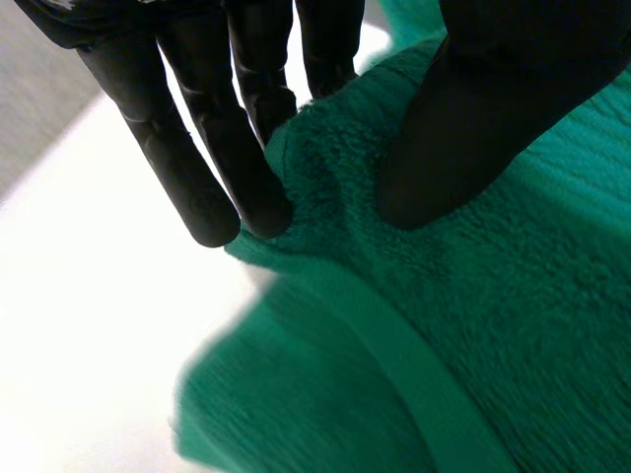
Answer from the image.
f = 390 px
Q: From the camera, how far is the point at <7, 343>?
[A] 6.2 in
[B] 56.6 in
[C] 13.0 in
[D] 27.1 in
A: C
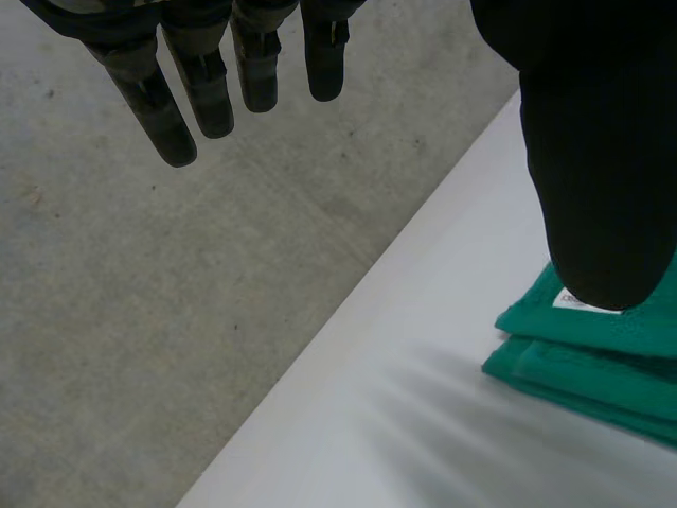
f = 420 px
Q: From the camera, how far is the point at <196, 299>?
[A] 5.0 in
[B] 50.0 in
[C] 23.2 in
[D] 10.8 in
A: C
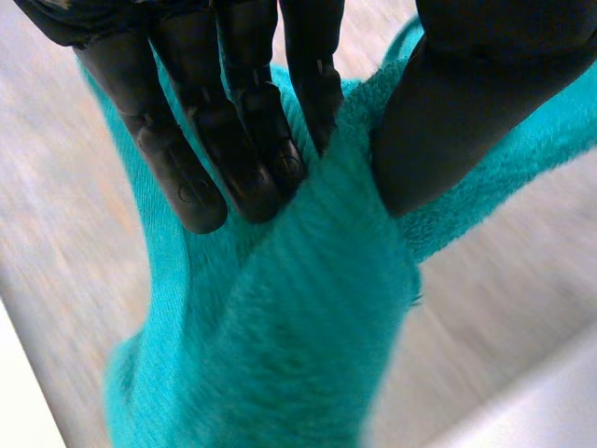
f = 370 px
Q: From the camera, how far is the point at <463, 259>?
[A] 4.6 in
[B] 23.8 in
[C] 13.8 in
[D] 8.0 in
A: B
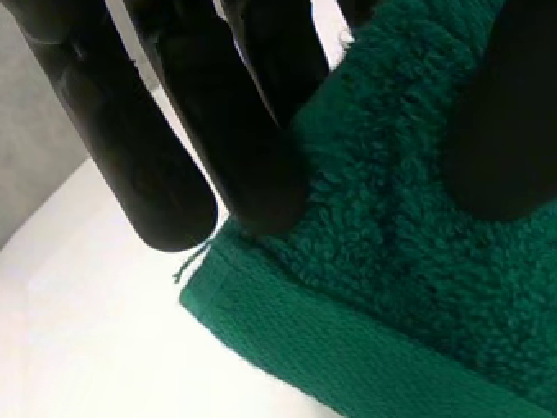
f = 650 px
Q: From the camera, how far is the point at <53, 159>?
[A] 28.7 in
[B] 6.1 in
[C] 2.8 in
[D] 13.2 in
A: A
